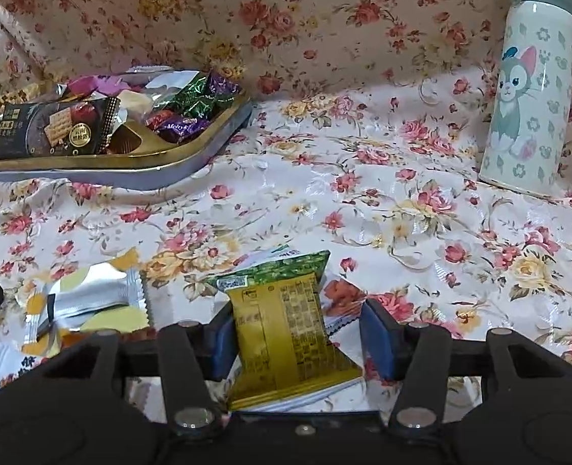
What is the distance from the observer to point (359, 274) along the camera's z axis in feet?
0.624

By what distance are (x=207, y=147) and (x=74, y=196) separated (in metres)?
0.108

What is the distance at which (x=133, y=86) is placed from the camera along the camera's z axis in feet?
1.137

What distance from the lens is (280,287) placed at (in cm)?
12.8

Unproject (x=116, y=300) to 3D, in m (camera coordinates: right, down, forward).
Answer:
(-0.078, 0.032, 0.161)

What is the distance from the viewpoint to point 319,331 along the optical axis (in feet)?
0.402

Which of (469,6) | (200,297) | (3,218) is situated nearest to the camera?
(200,297)

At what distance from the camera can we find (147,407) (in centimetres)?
12.2

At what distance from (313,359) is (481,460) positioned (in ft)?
0.262

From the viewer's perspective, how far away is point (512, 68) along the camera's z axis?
22.7 centimetres

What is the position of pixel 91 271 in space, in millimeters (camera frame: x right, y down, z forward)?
(-98, 20, 173)

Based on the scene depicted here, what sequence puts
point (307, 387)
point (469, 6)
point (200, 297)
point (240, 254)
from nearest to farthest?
point (307, 387)
point (200, 297)
point (240, 254)
point (469, 6)

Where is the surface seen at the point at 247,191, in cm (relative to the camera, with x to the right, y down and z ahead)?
(-2.6, -2.8, 25.5)

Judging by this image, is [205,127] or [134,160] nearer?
[134,160]

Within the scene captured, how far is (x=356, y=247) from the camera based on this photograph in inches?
8.14

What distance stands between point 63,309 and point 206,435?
0.137 m

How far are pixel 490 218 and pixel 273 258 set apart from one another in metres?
0.140

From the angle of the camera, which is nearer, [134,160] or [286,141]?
[134,160]

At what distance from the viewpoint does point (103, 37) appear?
38.4cm

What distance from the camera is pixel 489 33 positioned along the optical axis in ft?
0.918

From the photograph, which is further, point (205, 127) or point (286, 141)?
point (286, 141)

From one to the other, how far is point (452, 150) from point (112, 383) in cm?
34.5

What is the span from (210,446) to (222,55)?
0.391 m
